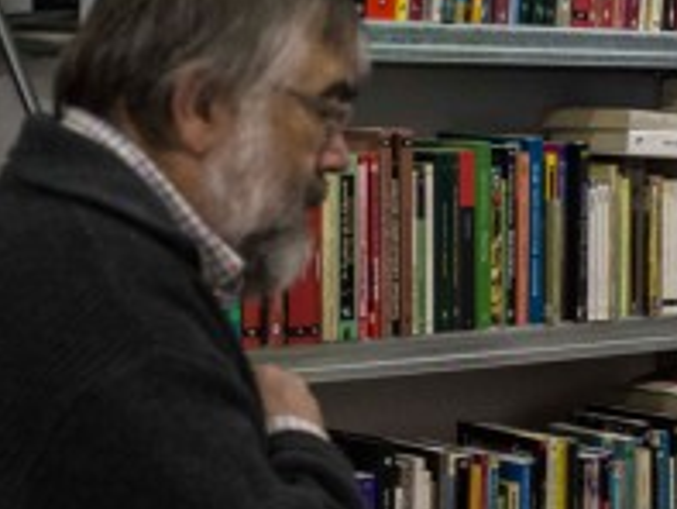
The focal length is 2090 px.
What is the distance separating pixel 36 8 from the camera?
8.52 feet

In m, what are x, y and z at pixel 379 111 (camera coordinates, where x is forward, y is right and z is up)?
(3.08, 0.06, 0.21)

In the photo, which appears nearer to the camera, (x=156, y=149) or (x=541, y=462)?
(x=156, y=149)

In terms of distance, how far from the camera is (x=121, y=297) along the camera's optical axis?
1497 millimetres

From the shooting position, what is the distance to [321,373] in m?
2.60

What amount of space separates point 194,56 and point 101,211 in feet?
0.50

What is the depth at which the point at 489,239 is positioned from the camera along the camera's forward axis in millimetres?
2789

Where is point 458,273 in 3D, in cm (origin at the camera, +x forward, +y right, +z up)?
(276, 16, -2)

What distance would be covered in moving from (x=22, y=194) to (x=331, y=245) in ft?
3.60

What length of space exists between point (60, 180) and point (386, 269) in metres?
1.17

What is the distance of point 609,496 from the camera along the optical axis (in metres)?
2.91

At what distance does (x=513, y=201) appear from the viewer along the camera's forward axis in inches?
111

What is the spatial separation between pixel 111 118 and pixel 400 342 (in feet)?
3.68

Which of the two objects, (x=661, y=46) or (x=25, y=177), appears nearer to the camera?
(x=25, y=177)

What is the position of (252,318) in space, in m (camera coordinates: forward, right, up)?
(2.55, -0.10, -0.08)

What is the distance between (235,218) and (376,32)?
3.32ft

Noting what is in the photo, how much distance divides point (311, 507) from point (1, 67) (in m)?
1.35

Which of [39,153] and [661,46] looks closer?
[39,153]

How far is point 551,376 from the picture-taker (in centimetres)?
327

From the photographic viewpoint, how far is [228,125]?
1.64 meters

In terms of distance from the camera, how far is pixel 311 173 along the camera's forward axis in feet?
5.58
